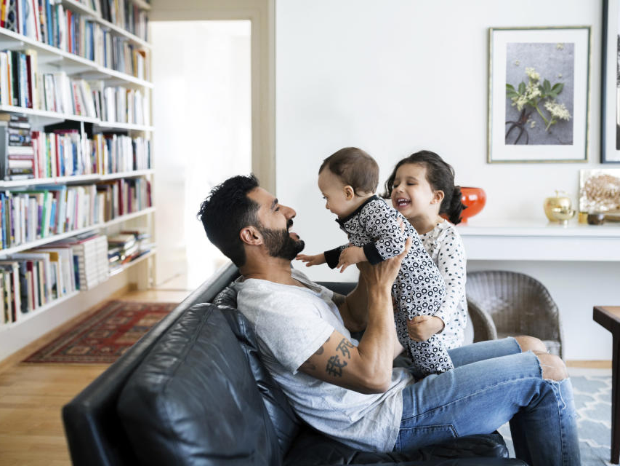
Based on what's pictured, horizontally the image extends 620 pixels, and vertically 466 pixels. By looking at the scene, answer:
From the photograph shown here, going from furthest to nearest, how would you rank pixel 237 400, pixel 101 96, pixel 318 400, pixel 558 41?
pixel 101 96, pixel 558 41, pixel 318 400, pixel 237 400

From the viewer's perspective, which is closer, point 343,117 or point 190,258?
point 343,117

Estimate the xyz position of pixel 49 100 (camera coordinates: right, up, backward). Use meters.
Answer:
(-1.56, 0.79, -3.59)

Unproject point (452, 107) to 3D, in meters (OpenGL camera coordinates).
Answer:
(0.78, 0.69, -3.25)

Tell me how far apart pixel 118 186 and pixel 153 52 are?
5.06ft

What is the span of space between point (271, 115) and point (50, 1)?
61.4 inches

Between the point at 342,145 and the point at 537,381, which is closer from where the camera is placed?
the point at 537,381

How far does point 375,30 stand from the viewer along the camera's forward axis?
3214 mm

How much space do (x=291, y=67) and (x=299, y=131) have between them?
13.7 inches

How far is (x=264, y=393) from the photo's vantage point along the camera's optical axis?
1459mm

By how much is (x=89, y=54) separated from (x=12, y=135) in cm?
124

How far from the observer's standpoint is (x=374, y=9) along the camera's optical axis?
126 inches

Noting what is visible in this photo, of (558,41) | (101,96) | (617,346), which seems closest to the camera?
(617,346)

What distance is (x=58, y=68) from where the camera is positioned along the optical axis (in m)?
4.09

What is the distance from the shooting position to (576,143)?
127 inches

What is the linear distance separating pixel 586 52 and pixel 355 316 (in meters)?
2.23

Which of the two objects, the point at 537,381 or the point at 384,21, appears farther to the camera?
the point at 384,21

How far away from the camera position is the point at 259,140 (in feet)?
17.0

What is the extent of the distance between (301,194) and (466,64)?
3.76 ft

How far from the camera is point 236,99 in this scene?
7.22 metres

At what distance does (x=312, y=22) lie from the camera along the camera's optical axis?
127 inches

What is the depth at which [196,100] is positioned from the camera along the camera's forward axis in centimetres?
633

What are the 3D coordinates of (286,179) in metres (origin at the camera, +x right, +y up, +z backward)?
(-0.13, 0.30, -3.30)
